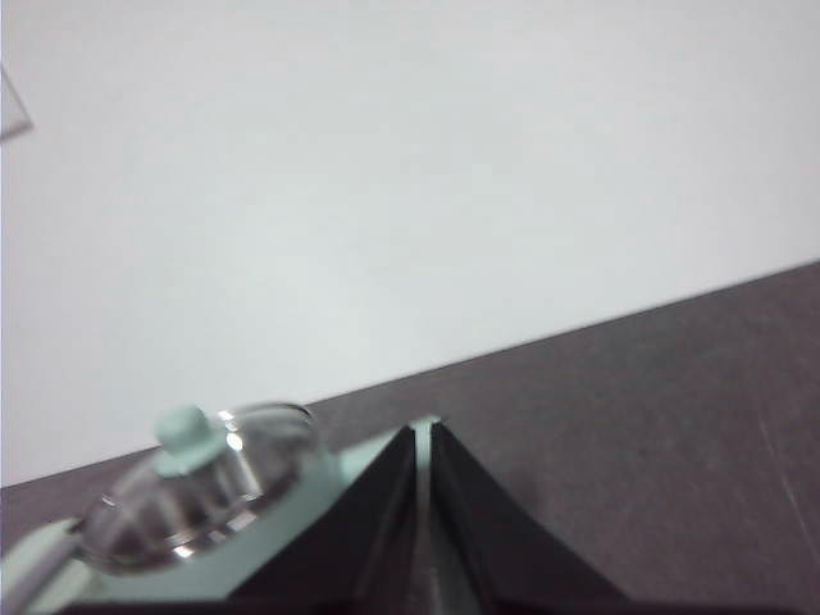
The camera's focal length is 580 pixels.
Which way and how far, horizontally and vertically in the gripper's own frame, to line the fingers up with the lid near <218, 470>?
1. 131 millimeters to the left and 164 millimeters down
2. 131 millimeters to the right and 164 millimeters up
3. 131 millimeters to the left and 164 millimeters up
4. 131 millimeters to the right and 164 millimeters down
1.
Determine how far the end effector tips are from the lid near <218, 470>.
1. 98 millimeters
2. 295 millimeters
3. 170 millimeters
2.
